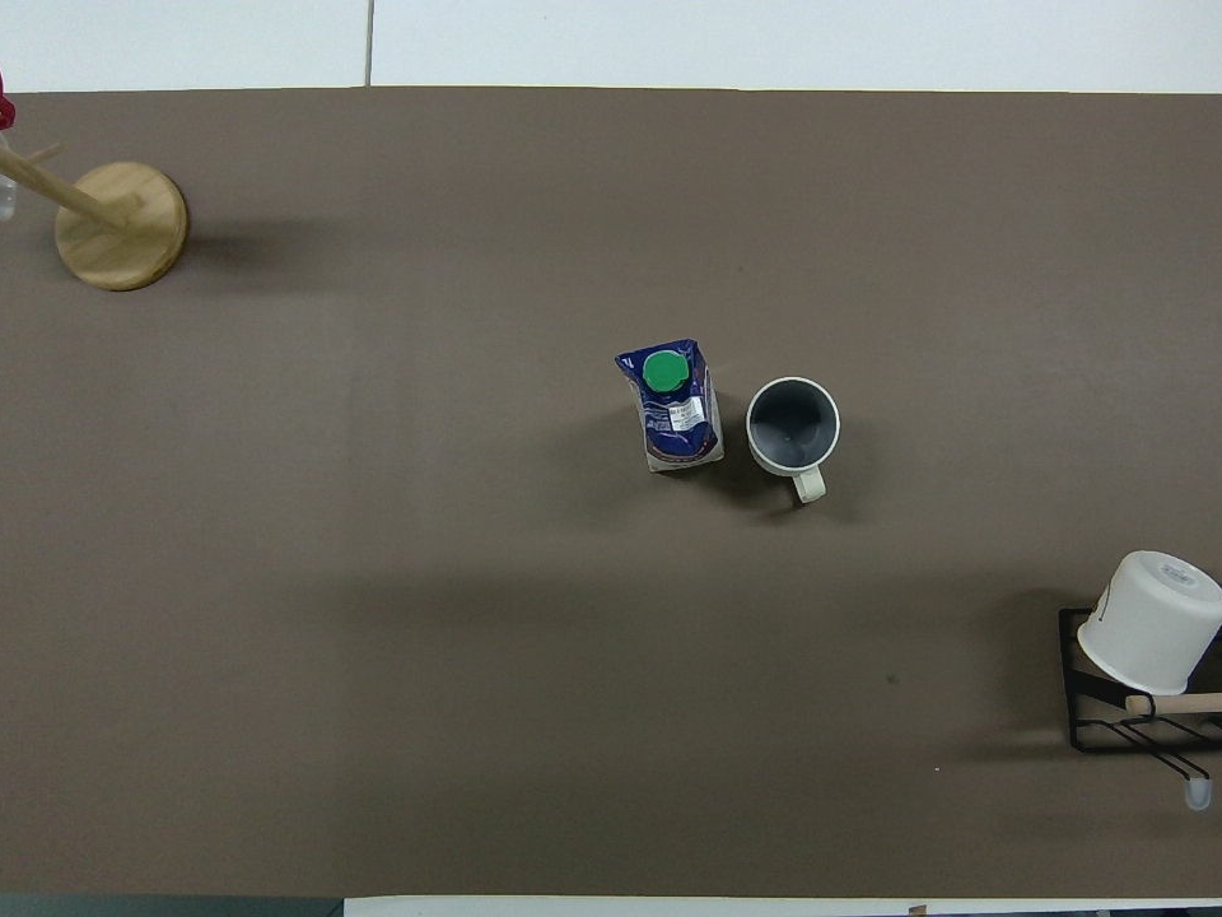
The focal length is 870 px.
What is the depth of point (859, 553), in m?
0.84
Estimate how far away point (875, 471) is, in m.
0.85
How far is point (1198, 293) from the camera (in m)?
0.88
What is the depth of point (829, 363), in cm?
87.0
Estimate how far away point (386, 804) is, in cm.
81.6
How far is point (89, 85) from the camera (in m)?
0.91
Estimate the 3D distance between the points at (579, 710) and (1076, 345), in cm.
60.6
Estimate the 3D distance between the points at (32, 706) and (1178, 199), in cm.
122.5
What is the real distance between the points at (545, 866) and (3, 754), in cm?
52.2
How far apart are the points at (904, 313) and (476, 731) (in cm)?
58.3
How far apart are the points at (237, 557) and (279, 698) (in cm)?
14.2
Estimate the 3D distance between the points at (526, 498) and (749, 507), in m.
0.22
